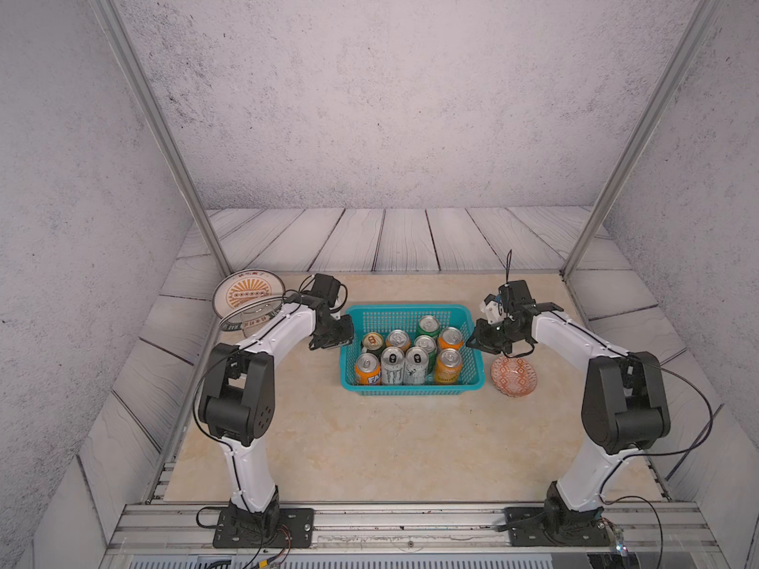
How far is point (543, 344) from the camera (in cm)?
65.7
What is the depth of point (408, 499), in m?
0.786
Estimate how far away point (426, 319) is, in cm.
95.7
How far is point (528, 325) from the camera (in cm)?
68.6
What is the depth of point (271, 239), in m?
1.161
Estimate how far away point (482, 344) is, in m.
0.842
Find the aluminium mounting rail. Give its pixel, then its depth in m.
(335, 529), 0.757 m
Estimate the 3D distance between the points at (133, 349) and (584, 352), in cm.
89.0
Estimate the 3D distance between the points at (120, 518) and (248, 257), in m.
0.772
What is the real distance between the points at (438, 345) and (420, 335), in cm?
5.2
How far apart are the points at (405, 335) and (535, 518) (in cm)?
48.3
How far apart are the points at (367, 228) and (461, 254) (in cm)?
33.4
